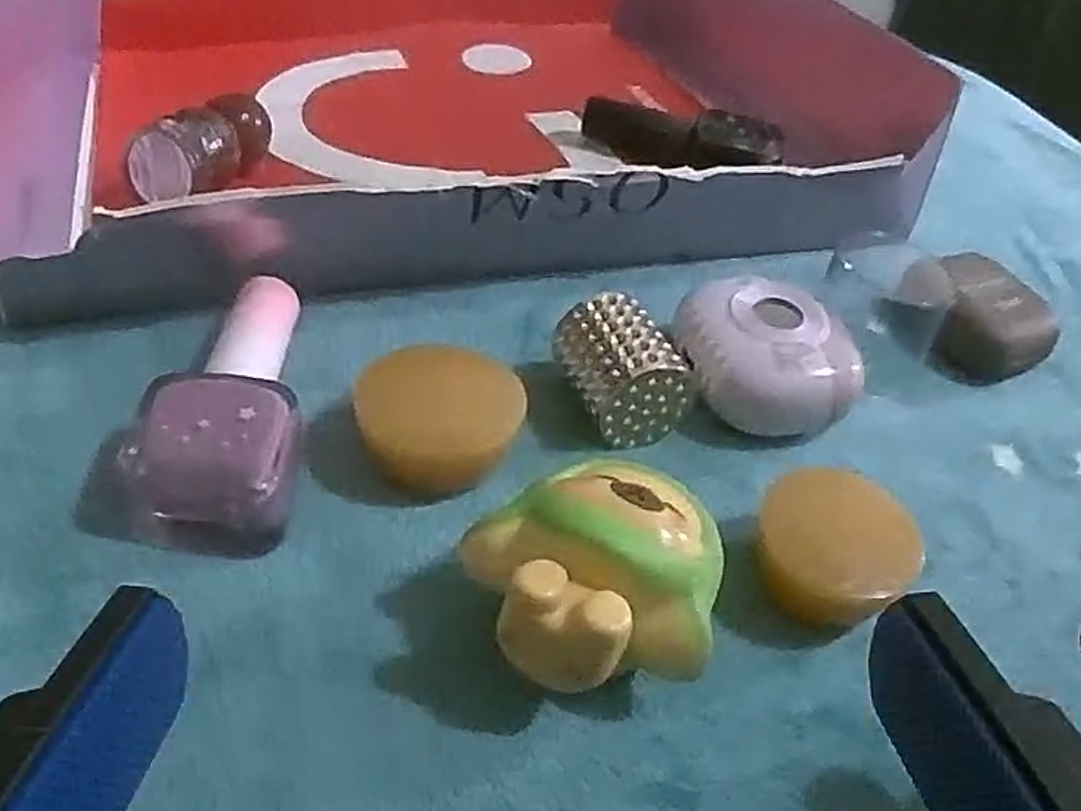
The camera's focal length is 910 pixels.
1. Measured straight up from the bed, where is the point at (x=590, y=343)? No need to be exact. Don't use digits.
Two centimetres
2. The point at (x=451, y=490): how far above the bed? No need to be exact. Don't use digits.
Zero centimetres
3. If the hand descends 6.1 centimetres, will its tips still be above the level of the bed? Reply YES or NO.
NO
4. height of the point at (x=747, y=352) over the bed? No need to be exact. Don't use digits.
Two centimetres
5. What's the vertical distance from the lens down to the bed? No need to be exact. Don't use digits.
Fifteen centimetres
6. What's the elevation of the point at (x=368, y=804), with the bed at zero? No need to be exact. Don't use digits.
Zero centimetres
